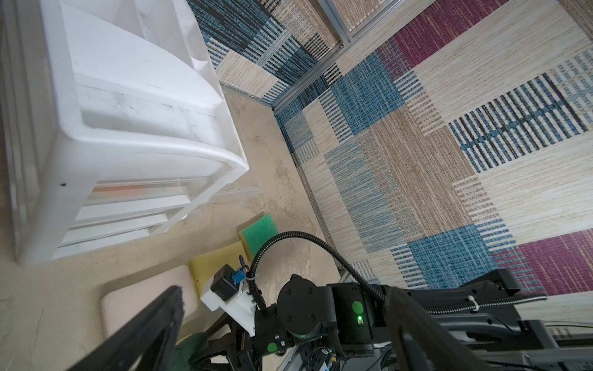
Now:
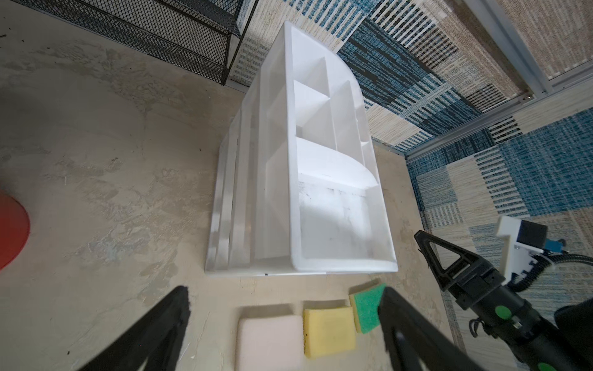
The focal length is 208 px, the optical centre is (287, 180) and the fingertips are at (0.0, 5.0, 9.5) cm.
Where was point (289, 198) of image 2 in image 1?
[48, 59]
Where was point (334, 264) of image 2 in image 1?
[142, 139]
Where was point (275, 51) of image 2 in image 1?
out of view
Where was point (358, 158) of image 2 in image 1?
[185, 62]
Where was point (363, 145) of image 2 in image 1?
[198, 63]
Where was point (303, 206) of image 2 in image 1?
[126, 117]
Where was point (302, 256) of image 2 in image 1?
[83, 124]
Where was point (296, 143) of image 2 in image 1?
[58, 4]
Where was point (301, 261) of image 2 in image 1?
[80, 128]
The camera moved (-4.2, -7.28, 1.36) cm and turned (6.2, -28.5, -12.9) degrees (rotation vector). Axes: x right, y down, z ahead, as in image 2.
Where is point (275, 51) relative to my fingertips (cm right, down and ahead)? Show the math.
In image 1: out of view, so can't triangulate
Estimated depth ≈ 22.3 cm
Right of the camera ≈ -1.2 cm
Down from the camera ≈ -13.0 cm
From the fingertips = (right, down, depth) - fingertips = (-1.2, -13.0, 22.3) - (0.0, 5.0, 9.5) = (-1.2, -18.0, 12.8) cm
Between the fingers? no
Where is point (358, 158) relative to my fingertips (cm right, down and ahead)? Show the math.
In image 1: (185, 62)
Lens distortion: small, but non-square pixels can throw off triangulation
Estimated depth ≈ 24.8 cm
Right of the camera ≈ 8.6 cm
Down from the camera ≈ -2.4 cm
From the fingertips = (right, down, depth) - fingertips = (8.6, -2.4, 24.8) - (0.0, 5.0, 9.5) = (8.6, -7.4, 15.3) cm
Between the fingers? no
